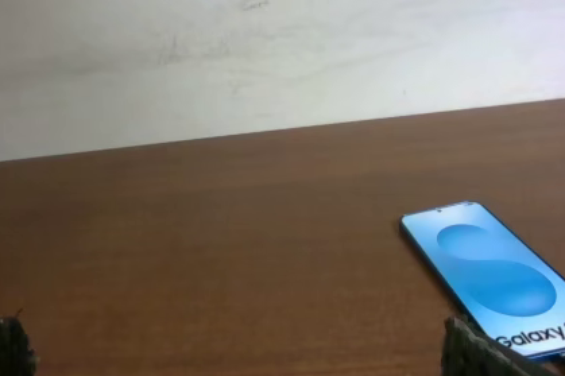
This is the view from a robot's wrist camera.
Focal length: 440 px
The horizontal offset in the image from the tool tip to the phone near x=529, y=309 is 18.7 cm to the right.
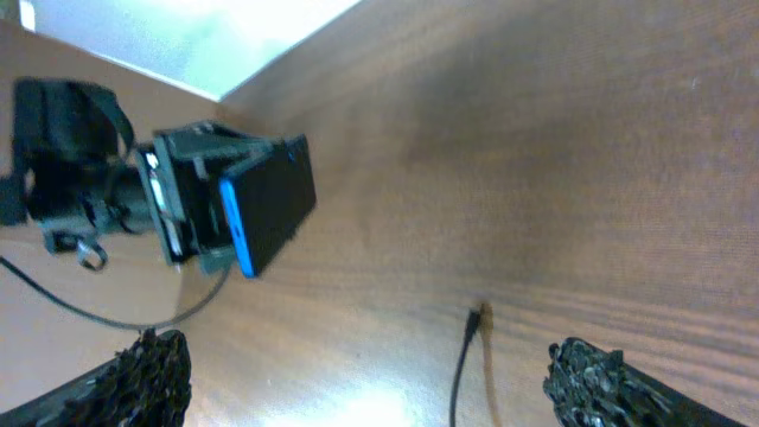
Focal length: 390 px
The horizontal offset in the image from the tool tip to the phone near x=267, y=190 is 8.1 cm to the left.
